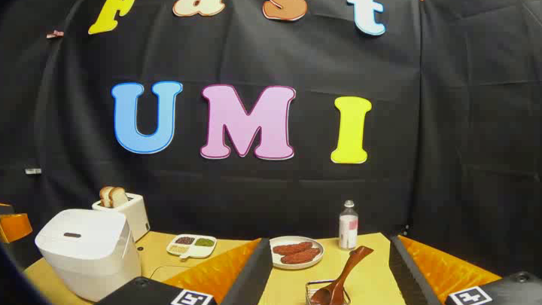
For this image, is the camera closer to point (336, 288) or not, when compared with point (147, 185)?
Yes.

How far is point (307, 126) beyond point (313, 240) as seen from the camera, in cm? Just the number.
17

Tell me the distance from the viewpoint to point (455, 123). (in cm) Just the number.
76

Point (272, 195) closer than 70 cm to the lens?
No.

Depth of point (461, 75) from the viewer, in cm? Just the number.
71

